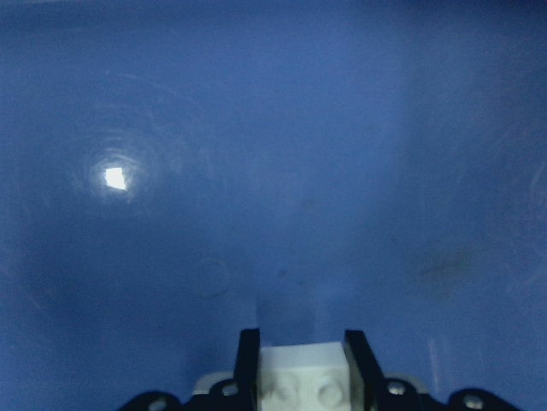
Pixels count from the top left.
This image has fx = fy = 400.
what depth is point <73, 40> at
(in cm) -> 14.5 cm
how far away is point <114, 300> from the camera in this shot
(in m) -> 0.165 m
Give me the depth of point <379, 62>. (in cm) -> 14.9 cm
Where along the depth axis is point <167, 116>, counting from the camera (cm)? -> 15.1 cm
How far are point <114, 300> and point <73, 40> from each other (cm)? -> 10.2 cm
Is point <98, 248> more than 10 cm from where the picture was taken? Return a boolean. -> True
